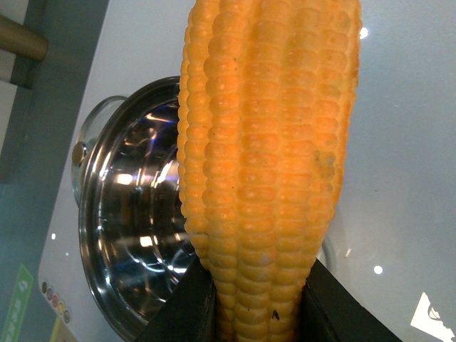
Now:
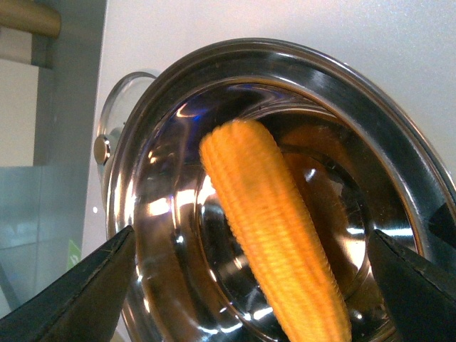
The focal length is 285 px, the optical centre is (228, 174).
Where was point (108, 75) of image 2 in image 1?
[92, 96]
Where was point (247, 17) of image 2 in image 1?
hidden
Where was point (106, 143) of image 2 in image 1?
[84, 149]
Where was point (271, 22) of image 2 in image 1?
hidden
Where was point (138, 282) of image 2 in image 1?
[98, 238]
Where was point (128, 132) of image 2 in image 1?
[105, 129]
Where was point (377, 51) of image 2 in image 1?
hidden
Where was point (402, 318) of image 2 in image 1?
on the gripper
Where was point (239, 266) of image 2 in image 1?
[178, 241]
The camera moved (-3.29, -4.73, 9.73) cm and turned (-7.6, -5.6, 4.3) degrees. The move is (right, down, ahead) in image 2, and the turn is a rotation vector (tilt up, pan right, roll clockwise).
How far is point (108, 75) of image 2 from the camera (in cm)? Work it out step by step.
In image 1: (92, 96)
Lens distortion: small
With the camera's turn undone = (92, 96) rotated by (7.6, 5.6, -4.3) degrees = (113, 68)
Disparity in y = 68 − 75 = -7 px, too small to triangulate
Depth ≈ 44.4 cm
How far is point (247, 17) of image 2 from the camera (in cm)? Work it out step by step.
In image 1: hidden, so can't triangulate
Depth ≈ 27.8 cm
